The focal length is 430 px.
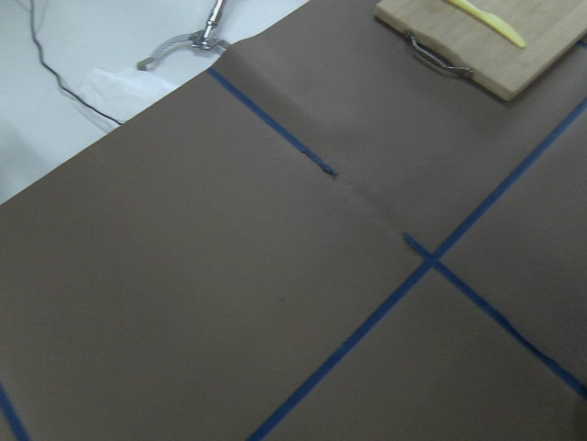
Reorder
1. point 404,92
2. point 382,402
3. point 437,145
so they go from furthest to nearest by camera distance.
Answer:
point 404,92 → point 437,145 → point 382,402

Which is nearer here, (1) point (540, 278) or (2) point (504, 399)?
(2) point (504, 399)

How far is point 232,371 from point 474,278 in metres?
0.250

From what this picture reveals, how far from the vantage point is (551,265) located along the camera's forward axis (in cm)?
43.5

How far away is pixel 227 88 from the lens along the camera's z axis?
510 millimetres

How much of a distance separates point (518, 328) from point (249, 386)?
0.258 m

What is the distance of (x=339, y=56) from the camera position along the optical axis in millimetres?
542

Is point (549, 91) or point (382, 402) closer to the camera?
point (382, 402)

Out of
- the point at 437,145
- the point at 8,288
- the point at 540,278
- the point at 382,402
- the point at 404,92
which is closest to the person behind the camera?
the point at 382,402

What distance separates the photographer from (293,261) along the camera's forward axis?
421 millimetres

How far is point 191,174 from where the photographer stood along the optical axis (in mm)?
458

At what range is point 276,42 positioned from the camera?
0.548m

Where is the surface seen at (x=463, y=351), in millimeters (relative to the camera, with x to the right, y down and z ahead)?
(157, 119, 394)

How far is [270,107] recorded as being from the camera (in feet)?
1.651

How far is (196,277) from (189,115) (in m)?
0.198

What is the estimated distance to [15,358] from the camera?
370 mm

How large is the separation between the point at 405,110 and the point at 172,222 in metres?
0.299

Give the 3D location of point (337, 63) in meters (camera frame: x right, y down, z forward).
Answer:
(0.054, -0.200, 0.537)

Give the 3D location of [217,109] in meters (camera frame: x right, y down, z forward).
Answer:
(-0.089, -0.132, 0.498)

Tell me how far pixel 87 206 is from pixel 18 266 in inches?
3.31

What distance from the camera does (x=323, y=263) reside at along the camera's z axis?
1.384 feet

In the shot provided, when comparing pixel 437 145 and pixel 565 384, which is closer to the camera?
pixel 565 384

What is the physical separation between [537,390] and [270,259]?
27.1 cm
